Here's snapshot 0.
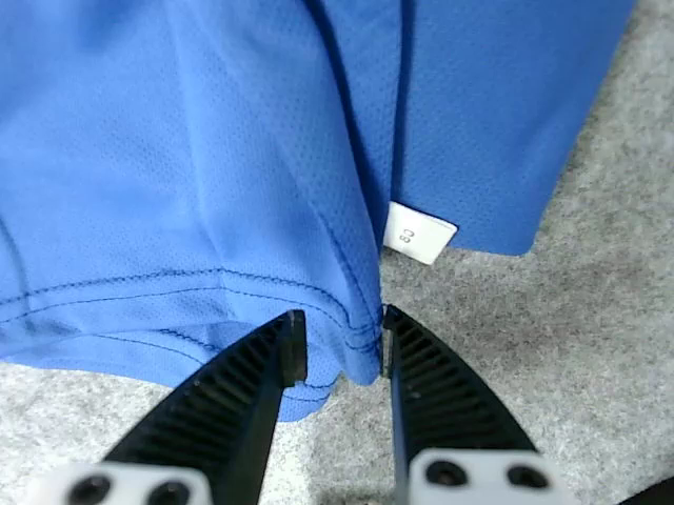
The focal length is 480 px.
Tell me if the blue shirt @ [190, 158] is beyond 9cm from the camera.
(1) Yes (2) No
1
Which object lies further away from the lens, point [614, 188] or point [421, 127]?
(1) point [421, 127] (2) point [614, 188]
2
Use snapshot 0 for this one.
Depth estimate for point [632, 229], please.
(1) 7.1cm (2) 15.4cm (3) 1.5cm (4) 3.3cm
2
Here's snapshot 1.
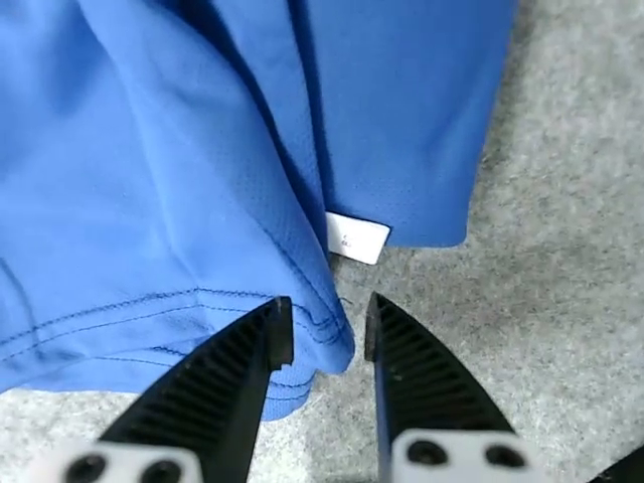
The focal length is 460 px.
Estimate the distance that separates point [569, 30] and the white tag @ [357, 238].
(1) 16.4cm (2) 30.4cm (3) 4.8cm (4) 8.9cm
4
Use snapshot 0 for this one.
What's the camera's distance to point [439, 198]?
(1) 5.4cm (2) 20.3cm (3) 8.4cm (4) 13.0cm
4
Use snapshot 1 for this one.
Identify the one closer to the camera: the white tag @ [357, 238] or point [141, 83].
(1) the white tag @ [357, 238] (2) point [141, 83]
2
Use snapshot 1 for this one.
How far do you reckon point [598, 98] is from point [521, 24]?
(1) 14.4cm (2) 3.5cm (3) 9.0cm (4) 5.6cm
2
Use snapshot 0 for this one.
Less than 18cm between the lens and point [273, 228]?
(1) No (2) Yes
2
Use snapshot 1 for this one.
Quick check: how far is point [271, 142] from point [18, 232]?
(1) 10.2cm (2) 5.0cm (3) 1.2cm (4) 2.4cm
1
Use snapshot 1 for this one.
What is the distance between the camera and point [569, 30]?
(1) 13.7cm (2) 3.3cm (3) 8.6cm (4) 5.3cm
1
